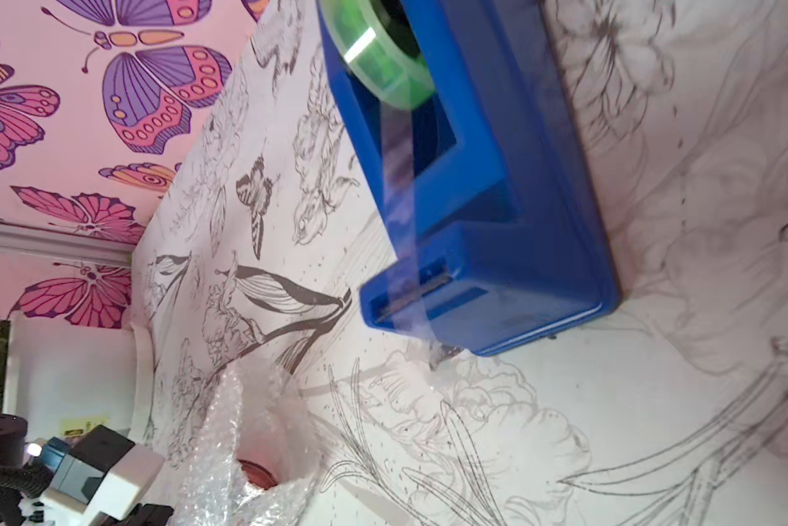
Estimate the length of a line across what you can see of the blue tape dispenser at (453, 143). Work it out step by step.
Actual size ≈ 7.6 cm
Opposite edges: (357, 158), (576, 125)
Size in the image = √((576 − 357)² + (158 − 125)²) = 221 px
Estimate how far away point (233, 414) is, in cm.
23.0
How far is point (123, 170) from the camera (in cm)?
59.9
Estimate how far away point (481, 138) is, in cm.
11.9
